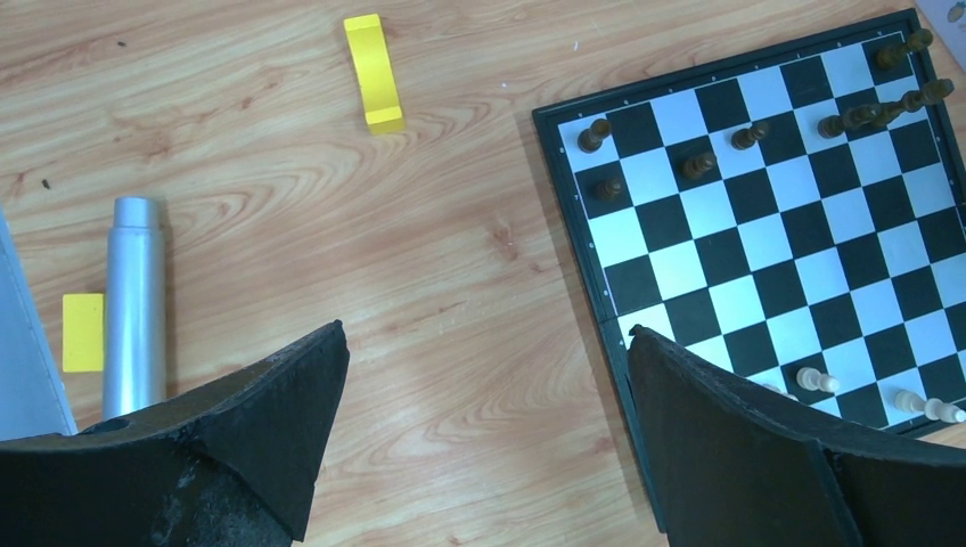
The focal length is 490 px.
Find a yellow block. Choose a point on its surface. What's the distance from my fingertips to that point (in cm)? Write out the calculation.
Where the fingertips would meet: at (487, 335), depth ≈ 14.9 cm
Yellow block: at (82, 304), depth ≈ 31.7 cm
Forward = object depth - fingertip depth = 31.7 - 14.9 = 16.8 cm
Right of the fingertips ≈ -26.5 cm
Down from the fingertips ≈ 0.0 cm
Straight-line distance = √(forward² + right² + down²) = √(16.8² + (-26.5)² + 0.0²) = 31.4 cm
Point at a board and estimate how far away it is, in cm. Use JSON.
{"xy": [783, 261], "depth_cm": 36.3}
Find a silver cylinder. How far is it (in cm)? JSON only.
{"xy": [136, 376], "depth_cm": 30.9}
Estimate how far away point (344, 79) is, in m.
0.359
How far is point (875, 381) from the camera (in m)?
0.367
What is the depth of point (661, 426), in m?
0.121
